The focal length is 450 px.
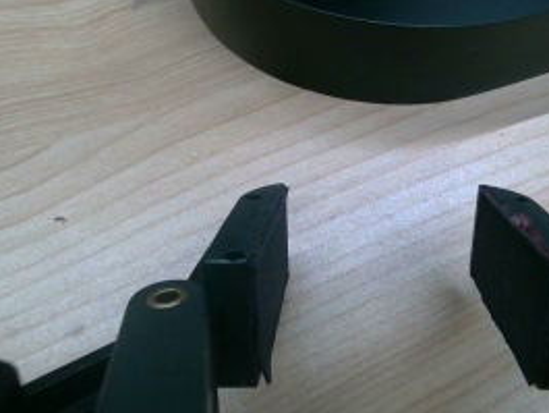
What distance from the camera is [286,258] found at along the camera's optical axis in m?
0.11

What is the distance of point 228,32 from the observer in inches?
5.65

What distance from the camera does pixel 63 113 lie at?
14.1 centimetres

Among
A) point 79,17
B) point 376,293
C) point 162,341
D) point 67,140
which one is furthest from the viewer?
point 79,17

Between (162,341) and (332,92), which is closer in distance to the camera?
(162,341)

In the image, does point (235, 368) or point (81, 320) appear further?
point (81, 320)

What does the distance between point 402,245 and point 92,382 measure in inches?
2.98

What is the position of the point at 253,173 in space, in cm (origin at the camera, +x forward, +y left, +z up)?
(12.7, 0.5, 0.9)

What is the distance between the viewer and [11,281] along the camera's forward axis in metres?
0.12

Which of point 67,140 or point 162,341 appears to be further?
point 67,140

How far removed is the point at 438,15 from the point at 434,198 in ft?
0.24

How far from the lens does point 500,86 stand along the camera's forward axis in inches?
5.35

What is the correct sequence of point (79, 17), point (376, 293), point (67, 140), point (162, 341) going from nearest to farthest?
point (162, 341), point (376, 293), point (67, 140), point (79, 17)

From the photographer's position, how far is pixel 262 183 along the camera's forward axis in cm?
12.5

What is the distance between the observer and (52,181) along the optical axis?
0.13m

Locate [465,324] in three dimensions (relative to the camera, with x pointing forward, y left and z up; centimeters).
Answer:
(10.2, -4.6, -2.8)

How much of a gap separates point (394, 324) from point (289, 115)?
6.9cm

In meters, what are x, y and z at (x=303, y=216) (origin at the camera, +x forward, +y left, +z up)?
(0.119, -0.008, -0.003)

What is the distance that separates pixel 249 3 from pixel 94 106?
2.21 inches

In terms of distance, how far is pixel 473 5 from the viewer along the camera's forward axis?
153mm

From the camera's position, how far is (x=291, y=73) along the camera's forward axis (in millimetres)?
138

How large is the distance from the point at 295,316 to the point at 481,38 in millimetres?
87

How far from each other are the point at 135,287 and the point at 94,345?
0.59 inches
